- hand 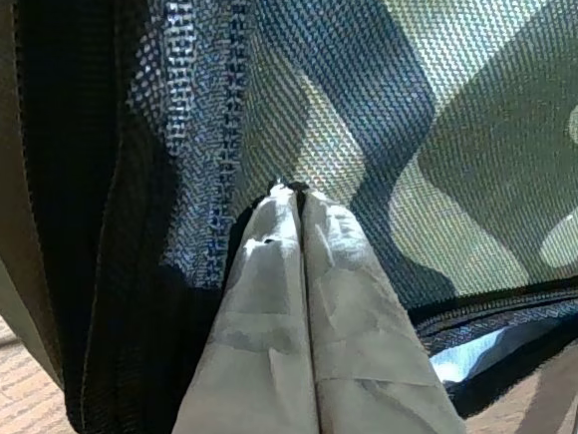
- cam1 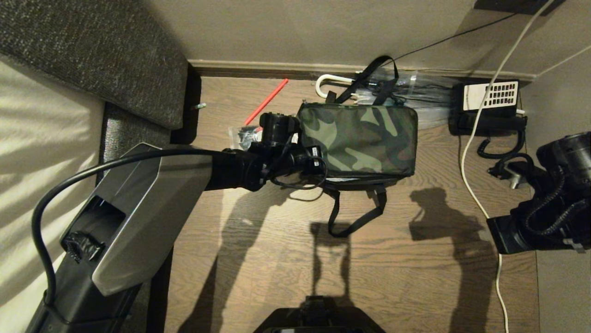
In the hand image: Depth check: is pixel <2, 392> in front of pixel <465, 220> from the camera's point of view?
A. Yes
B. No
B
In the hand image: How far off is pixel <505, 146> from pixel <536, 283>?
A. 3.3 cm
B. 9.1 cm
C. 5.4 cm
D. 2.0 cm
C
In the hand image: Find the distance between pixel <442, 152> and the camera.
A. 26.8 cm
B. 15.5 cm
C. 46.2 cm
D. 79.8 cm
B
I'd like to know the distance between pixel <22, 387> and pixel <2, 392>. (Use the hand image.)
0.9 cm
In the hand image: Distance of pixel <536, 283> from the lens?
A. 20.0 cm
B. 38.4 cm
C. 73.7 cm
A
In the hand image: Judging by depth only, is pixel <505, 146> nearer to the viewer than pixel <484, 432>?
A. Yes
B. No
A
